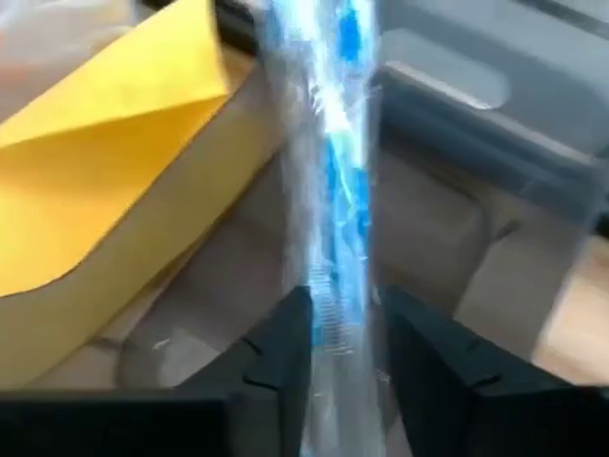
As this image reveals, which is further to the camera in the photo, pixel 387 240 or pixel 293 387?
pixel 387 240

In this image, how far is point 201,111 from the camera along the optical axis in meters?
0.217

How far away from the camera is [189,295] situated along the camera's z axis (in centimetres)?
19.7

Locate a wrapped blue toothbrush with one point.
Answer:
(324, 166)

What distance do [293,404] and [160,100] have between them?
0.543ft

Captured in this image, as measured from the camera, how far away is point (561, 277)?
19.0 centimetres

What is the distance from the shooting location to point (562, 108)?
0.162 metres

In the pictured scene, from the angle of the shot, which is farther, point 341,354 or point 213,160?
point 213,160

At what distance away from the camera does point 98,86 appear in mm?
197

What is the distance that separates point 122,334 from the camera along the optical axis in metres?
0.191

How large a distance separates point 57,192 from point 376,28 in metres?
0.167

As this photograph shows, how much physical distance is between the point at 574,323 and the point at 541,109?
0.317 ft

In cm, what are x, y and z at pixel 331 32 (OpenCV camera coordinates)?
(1.0, -7.1, 14.8)

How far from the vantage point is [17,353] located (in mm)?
133

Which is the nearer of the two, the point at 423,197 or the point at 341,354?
the point at 341,354

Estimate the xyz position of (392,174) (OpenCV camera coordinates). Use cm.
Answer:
(4.6, -2.8, 21.3)

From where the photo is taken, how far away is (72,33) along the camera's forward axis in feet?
0.766

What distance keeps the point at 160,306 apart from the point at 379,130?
5.60 inches
